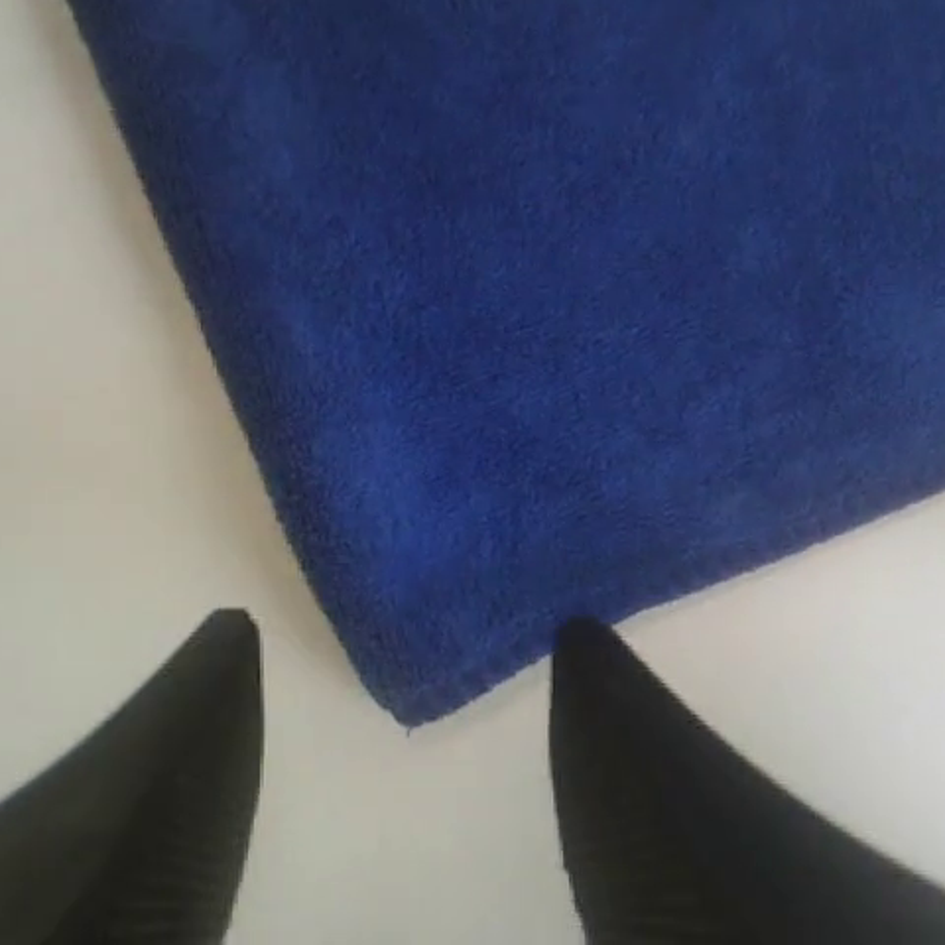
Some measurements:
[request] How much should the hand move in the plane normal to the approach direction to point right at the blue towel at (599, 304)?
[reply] right by 36 millimeters; up by 32 millimeters
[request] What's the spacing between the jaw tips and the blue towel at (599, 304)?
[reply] 85 millimeters
